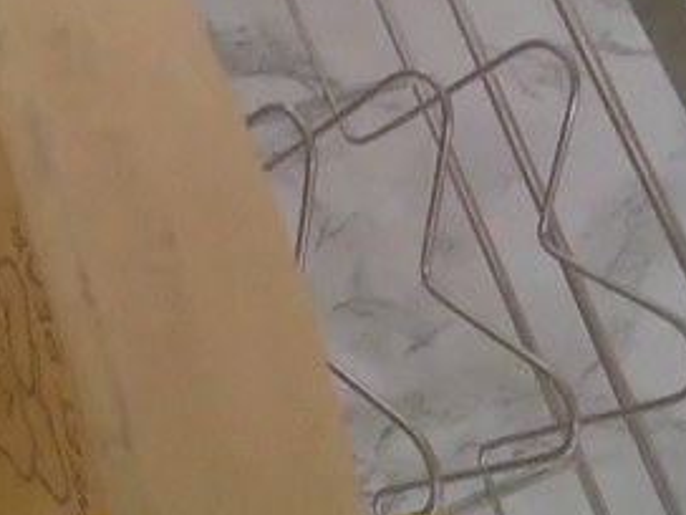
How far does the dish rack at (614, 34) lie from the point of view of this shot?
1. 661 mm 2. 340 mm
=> 2. 340 mm
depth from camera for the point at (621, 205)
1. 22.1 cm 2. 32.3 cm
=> 2. 32.3 cm
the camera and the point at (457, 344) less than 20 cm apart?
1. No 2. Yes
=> 1. No
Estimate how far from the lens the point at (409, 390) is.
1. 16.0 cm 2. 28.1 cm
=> 2. 28.1 cm
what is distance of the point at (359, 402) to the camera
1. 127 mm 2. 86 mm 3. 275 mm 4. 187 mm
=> 3. 275 mm
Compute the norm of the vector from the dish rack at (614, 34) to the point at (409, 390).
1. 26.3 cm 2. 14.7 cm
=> 2. 14.7 cm
